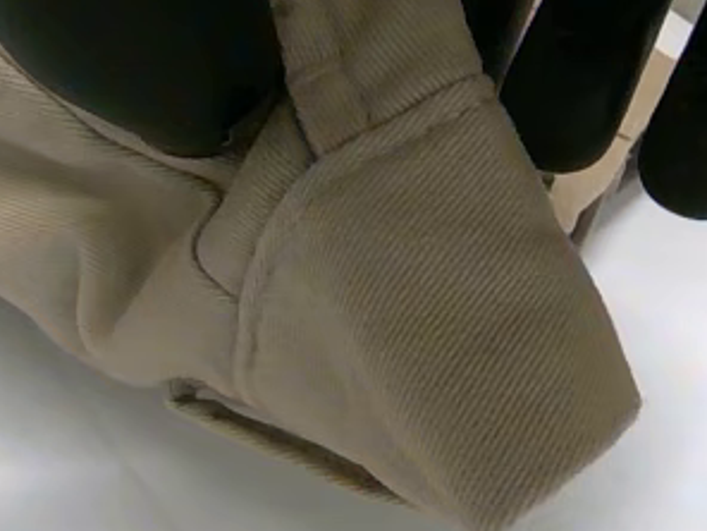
Input: Please tell me the depth of the spot at pixel (538,529) as seen from the camera.
[a] 14 centimetres [b] 22 centimetres
Output: b
Input: Which is closer to where the photo was taken from, the spot at pixel (583,247) or the spot at pixel (22,527)?
[a] the spot at pixel (22,527) [b] the spot at pixel (583,247)
Output: a
Input: Judge whether the spot at pixel (297,474) lies more than 10 centimetres away from the camera.
[a] No [b] Yes
Output: b
Input: Let me check the distance from the spot at pixel (583,247) to the spot at pixel (538,529).
[a] 13 centimetres [b] 4 centimetres [c] 7 centimetres [d] 3 centimetres
Output: a
Input: which is deeper the spot at pixel (686,281) or the spot at pixel (39,462)
[a] the spot at pixel (39,462) [b] the spot at pixel (686,281)
Output: b
Input: depth of the spot at pixel (624,460)
[a] 15 centimetres [b] 24 centimetres [c] 10 centimetres
Output: b
